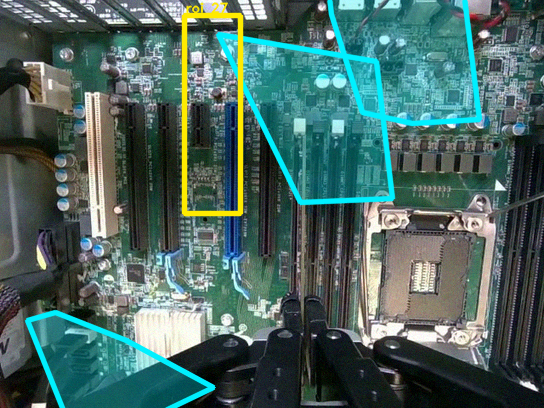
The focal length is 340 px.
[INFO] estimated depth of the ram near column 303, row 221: 19.7 cm
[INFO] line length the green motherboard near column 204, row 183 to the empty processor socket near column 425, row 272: 14.5 cm
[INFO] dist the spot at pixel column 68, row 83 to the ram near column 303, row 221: 16.6 cm
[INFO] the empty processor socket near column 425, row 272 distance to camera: 20.0 cm
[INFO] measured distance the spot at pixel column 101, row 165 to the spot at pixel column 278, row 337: 15.1 cm
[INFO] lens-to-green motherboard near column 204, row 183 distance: 20.7 cm
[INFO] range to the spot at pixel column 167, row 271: 20.1 cm
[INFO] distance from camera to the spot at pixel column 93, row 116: 19.3 cm
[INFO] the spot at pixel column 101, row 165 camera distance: 19.5 cm
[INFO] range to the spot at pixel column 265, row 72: 19.5 cm
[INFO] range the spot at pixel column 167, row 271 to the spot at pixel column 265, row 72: 13.1 cm
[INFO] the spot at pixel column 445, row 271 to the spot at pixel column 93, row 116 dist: 22.7 cm
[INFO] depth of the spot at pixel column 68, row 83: 20.2 cm
